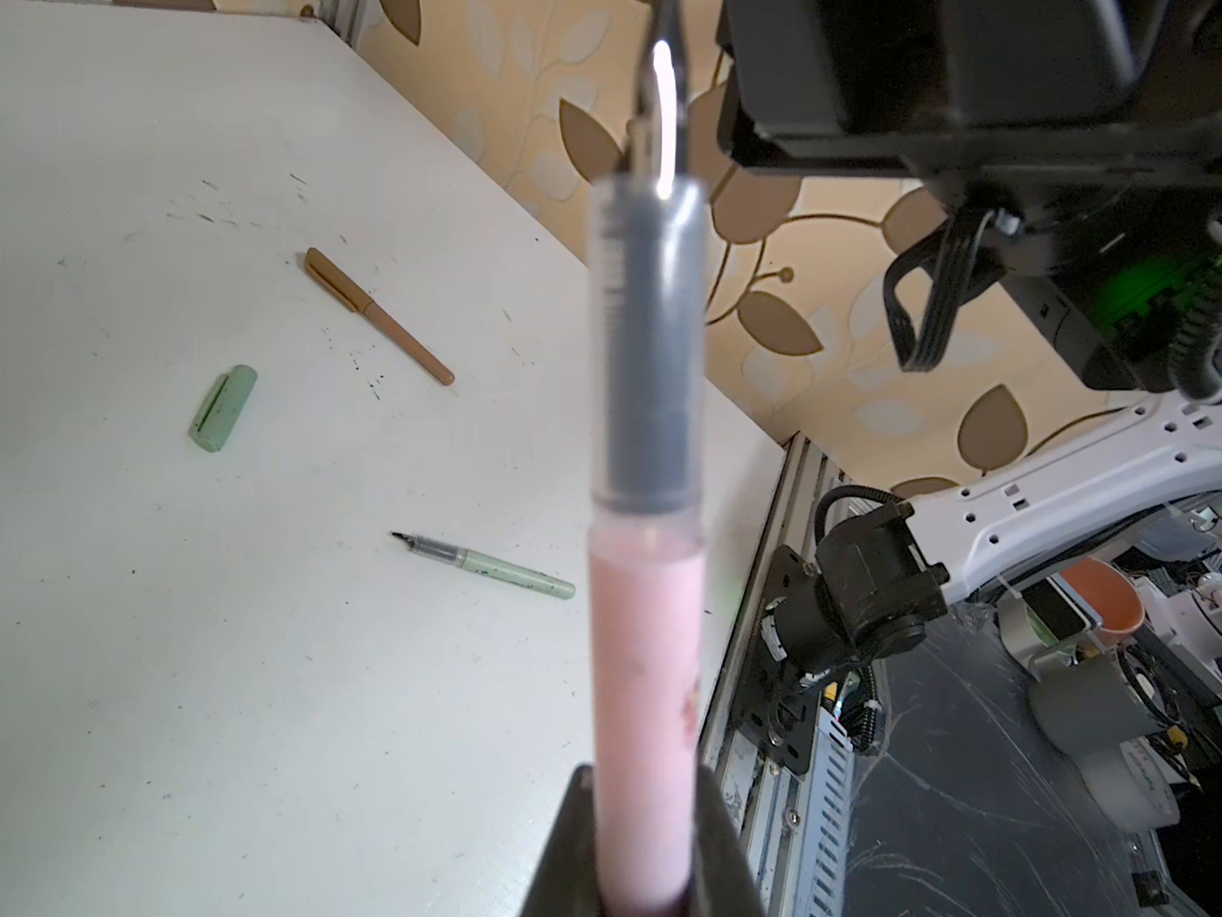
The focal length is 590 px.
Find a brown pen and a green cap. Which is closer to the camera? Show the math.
Brown pen: at (379, 315), depth: about 44.5 cm
Green cap: at (224, 408), depth: about 33.6 cm
Compare the depths: 33.6 < 44.5
Closer: green cap
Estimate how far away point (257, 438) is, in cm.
34.7
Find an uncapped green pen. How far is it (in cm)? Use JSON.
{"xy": [496, 566], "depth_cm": 38.4}
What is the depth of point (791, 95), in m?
0.100
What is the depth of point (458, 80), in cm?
70.3
